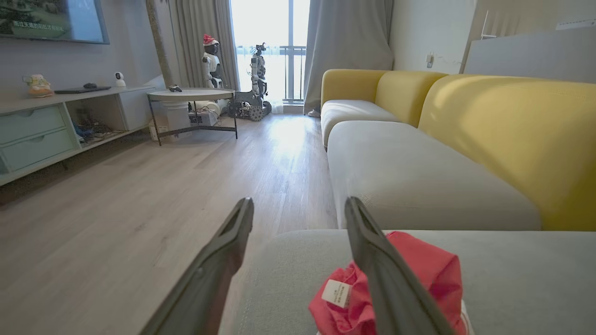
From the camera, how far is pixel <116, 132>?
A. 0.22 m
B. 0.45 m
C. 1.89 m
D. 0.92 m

C

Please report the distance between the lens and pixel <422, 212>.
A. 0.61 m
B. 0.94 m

A

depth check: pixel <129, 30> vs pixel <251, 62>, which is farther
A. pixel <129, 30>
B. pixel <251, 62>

B

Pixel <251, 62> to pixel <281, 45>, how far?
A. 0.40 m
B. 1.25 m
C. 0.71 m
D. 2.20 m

C

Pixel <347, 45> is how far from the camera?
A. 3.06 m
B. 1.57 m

A

